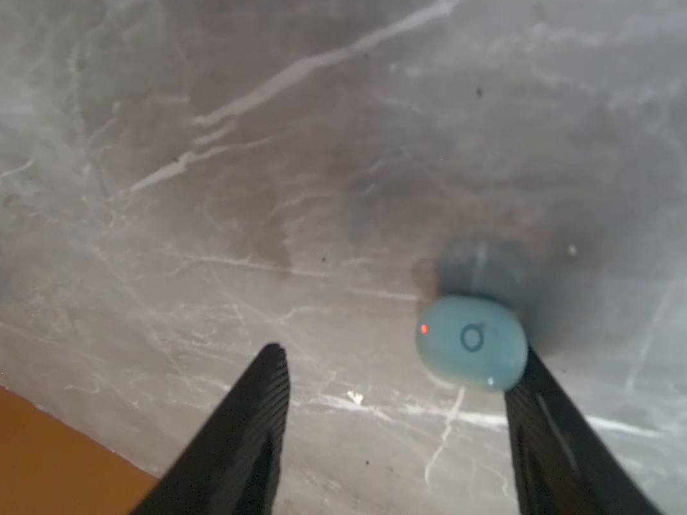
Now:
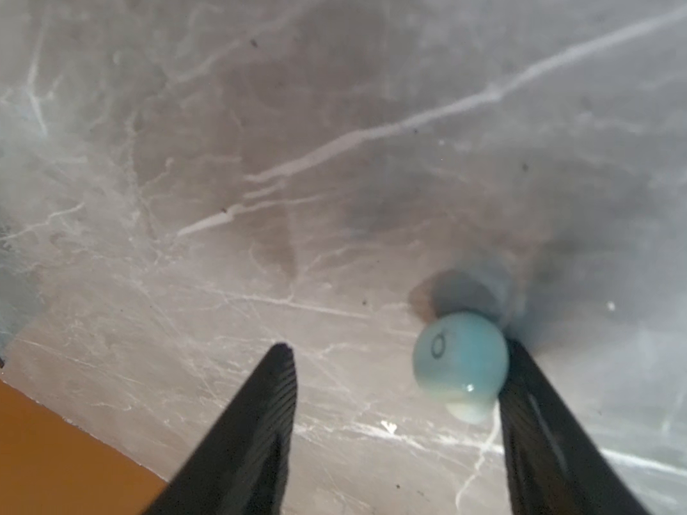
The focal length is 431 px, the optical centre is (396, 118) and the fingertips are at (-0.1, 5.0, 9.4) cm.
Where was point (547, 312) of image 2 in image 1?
[509, 260]
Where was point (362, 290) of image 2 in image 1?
[321, 245]
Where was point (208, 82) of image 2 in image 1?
[149, 8]
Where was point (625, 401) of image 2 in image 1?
[589, 357]
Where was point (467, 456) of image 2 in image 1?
[434, 426]
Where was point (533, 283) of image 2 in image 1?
[492, 226]
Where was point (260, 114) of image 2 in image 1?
[204, 43]
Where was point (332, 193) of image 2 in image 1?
[284, 134]
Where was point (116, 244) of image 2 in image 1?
[70, 205]
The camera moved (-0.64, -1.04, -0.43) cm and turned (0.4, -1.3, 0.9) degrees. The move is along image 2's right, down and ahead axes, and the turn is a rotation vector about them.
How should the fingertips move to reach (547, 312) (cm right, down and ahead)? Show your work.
Same point in image 1: (509, 260)
Lens distortion: small
Without the rotation = (509, 260) rotated by (-0.4, 1.3, -0.9) degrees = (522, 262)
Disparity in y = 262 - 312 = -50 px
Pixels from centre = 262 - 118 = 144 px
Depth = (focal length * move down - pixels from centre * move ahead) / disparity = (431 * (-1.04) - 144 * (-0.43)) / (-50) = (-448.24 - (-61.92)) / (-50) = -386.32 / (-50) = 7.7 cm
Right of the camera: about 2.7 cm
Down from the camera: about 3.3 cm
Offset = (right, down, depth) - fingertips = (2.7, 3.3, 7.7) - (-0.1, 5.0, 9.4) = (2.8, -1.7, -1.7) cm
If I closed now, would that point be between the fingertips? no
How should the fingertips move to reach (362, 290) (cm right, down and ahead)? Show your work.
Same point in image 1: (321, 245)
Lens distortion: small
Without the rotation = (321, 245) rotated by (-0.4, 1.3, -0.9) degrees = (333, 249)
Disparity in y = 249 - 290 = -41 px
Pixels from centre = 249 - 118 = 131 px
Depth = (focal length * move down - pixels from centre * move ahead) / disparity = (431 * (-1.04) - 131 * (-0.43)) / (-41) = (-448.24 - (-56.33)) / (-41) = -391.91 / (-41) = 9.6 cm
Right of the camera: about -0.7 cm
Down from the camera: about 3.6 cm
Offset = (right, down, depth) - fingertips = (-0.7, 3.6, 9.6) - (-0.1, 5.0, 9.4) = (-0.6, -1.4, 0.2) cm
If I closed now, would that point be between the fingertips? maybe
